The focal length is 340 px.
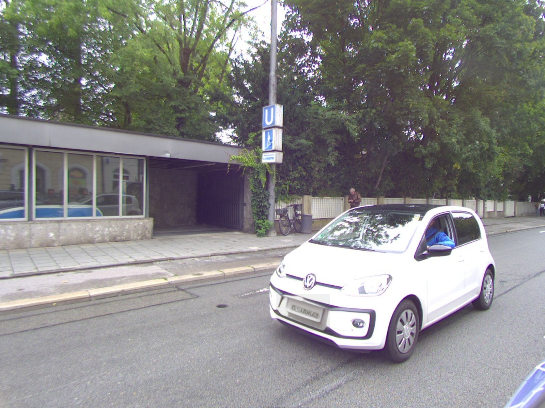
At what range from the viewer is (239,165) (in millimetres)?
11500

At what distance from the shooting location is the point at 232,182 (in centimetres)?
1306

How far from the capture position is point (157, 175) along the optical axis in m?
14.4

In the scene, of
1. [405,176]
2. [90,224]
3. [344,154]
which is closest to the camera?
[90,224]

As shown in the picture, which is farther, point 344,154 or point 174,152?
point 344,154

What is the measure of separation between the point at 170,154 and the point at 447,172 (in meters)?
17.5

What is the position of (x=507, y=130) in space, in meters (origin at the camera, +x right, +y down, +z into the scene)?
(11.46, -3.49, 16.41)

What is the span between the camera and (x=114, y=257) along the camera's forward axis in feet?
25.0

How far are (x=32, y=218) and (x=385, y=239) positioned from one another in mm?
8391

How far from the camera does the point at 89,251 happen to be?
8100 mm

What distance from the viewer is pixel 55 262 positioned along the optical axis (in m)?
6.89

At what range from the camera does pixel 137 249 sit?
870 cm

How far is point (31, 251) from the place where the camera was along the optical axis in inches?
312

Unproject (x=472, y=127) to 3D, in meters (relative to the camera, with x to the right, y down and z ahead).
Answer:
(8.79, -3.25, 14.76)

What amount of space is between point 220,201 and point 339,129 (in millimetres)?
5821

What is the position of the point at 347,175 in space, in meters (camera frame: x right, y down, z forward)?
(3.44, -1.25, 15.40)

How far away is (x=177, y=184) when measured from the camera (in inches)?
588

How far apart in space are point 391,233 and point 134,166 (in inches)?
456

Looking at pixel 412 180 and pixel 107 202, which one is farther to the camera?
pixel 412 180

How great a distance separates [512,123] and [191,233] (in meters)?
16.4

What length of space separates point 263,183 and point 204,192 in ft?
12.1

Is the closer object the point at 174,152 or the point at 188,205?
the point at 174,152

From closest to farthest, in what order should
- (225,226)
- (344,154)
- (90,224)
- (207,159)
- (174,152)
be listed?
(90,224)
(174,152)
(207,159)
(225,226)
(344,154)
